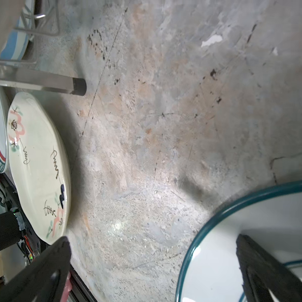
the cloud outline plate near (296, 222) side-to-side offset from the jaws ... Right by 6.7 centimetres
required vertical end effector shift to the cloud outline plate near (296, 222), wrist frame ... Up by 2.4 centimetres
